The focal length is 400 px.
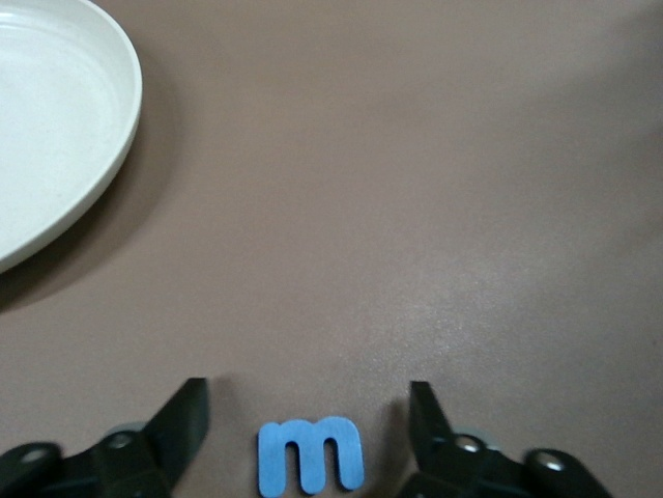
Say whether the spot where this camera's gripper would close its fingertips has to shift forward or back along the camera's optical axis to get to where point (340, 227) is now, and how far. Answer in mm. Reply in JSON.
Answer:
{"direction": "forward", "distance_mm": 28}

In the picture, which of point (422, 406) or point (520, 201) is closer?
point (422, 406)

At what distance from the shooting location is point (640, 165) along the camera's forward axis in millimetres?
224

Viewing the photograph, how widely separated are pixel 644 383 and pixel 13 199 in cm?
28.9

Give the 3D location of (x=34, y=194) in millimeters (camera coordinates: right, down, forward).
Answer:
(-139, -27, 185)

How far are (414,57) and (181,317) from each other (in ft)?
0.68

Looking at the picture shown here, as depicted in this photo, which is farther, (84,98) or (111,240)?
(84,98)

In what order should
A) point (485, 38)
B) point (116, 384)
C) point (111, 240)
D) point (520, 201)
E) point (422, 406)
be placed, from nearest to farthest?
point (422, 406), point (116, 384), point (111, 240), point (520, 201), point (485, 38)

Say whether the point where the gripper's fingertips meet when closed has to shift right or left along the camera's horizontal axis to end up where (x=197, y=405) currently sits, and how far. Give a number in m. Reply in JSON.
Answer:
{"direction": "left", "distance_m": 0.038}

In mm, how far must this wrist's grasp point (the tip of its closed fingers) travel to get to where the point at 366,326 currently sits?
40

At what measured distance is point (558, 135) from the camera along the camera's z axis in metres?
0.23

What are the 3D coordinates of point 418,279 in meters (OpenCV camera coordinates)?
(0.038, 0.012, 0.182)

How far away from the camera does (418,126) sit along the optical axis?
0.23 m

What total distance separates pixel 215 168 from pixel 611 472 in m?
0.21

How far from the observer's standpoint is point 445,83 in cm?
24.3

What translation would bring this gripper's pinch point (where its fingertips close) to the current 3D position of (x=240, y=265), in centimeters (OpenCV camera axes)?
(-3.2, -5.7, 1.5)

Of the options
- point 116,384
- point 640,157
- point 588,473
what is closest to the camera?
point 588,473

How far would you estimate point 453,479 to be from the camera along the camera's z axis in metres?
0.09

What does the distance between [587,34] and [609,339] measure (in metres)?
0.22

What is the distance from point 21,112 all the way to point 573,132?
302 mm

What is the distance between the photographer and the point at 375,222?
0.19 m

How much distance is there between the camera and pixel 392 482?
0.14 m

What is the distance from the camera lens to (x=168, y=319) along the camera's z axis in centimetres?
16.6

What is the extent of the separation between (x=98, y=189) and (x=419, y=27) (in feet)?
0.73

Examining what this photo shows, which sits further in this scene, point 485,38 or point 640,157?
point 485,38

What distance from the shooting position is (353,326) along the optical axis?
0.559 feet

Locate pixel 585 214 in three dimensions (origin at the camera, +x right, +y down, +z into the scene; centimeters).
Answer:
(13.0, -2.0, 20.5)
